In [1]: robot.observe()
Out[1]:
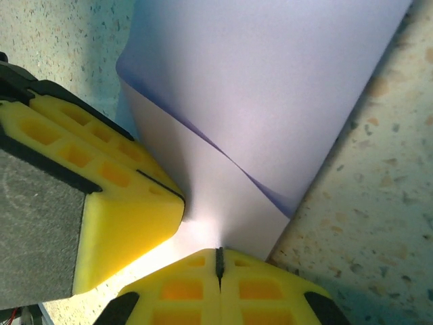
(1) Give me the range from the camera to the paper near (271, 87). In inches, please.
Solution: 2.8 inches
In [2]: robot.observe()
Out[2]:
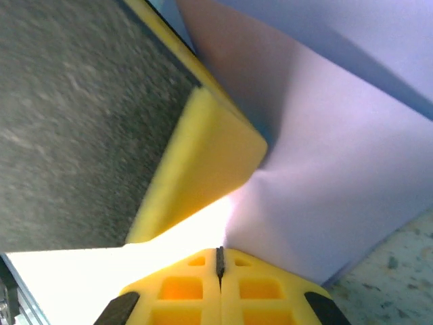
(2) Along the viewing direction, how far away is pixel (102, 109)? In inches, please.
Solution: 1.5 inches
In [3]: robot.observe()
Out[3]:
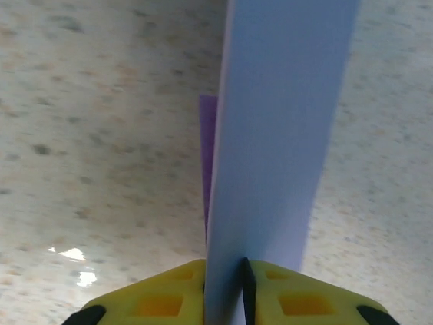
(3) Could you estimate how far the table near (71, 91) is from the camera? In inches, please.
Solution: 3.5 inches
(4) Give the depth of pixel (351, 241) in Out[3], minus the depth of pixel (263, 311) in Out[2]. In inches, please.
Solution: 4.6 inches
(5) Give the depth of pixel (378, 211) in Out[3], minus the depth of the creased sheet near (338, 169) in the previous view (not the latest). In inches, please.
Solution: 4.4 inches
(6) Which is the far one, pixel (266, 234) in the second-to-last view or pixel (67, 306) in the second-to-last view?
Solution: Pixel (67, 306) in the second-to-last view
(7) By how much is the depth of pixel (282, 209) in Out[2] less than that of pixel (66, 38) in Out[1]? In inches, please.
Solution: 3.1 inches
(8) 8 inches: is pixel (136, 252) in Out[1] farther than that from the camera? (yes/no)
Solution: No
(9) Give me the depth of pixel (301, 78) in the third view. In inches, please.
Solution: 4.7 inches
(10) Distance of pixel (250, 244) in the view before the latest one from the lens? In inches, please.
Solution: 3.5 inches
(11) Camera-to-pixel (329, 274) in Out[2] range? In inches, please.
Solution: 2.9 inches
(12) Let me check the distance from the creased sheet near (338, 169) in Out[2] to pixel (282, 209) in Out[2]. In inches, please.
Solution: 0.8 inches
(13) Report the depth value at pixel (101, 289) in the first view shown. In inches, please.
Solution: 7.2 inches
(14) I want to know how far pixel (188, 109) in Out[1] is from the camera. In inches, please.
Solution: 3.7 inches
